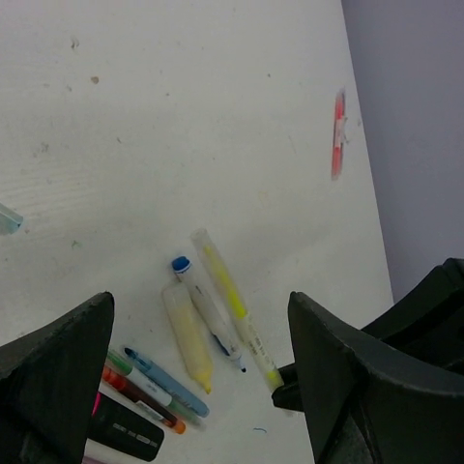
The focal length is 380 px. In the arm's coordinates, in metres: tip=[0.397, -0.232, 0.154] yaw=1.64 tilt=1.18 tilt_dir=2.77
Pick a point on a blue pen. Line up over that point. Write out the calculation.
Blue pen: at (155, 372)
Spot straight below the gripper: (54, 294)
Error right in the image: about 0.079 m
Error up in the image: about -0.061 m
Image right, in the arm's axes = (cos(yaw), sin(yaw)) = (cos(1.64), sin(1.64)) = (-0.069, 0.998)
Image up, in the arm's axes = (-sin(yaw), cos(yaw)) = (-0.998, -0.069)
Move = error right * image right + error up * image up = 0.079 * (-0.069, 0.998) + (-0.061) * (-0.998, -0.069) = (0.055, 0.083) m
Goal = tip + move = (0.397, -0.232) + (0.055, 0.083) = (0.452, -0.149) m
Length of the move = sqrt(0.055^2 + 0.083^2) = 0.100 m
Lined up before moving (within 0.02 m)? 0.100 >= 0.02, so no
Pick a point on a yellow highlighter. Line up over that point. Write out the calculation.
Yellow highlighter: at (208, 253)
Spot straight below the gripper: (54, 294)
Error right in the image: about 0.143 m
Error up in the image: about 0.037 m
Image right, in the arm's axes = (cos(yaw), sin(yaw)) = (cos(1.64), sin(1.64)) = (-0.069, 0.998)
Image up, in the arm's axes = (-sin(yaw), cos(yaw)) = (-0.998, -0.069)
Move = error right * image right + error up * image up = 0.143 * (-0.069, 0.998) + 0.037 * (-0.998, -0.069) = (-0.047, 0.140) m
Goal = tip + move = (0.397, -0.232) + (-0.047, 0.140) = (0.350, -0.092) m
Length of the move = sqrt((-0.047)^2 + 0.140^2) = 0.148 m
Lined up before moving (within 0.02 m)? 0.148 >= 0.02, so no
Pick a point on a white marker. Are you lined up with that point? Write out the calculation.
White marker: at (183, 268)
Spot straight below the gripper: (54, 294)
Error right in the image: about 0.102 m
Error up in the image: about 0.022 m
Image right, in the arm's axes = (cos(yaw), sin(yaw)) = (cos(1.64), sin(1.64)) = (-0.069, 0.998)
Image up, in the arm's axes = (-sin(yaw), cos(yaw)) = (-0.998, -0.069)
Move = error right * image right + error up * image up = 0.102 * (-0.069, 0.998) + 0.022 * (-0.998, -0.069) = (-0.029, 0.100) m
Goal = tip + move = (0.397, -0.232) + (-0.029, 0.100) = (0.368, -0.132) m
Length of the move = sqrt((-0.029)^2 + 0.100^2) = 0.104 m
Lined up (within 0.02 m)? 0.104 >= 0.02, so no
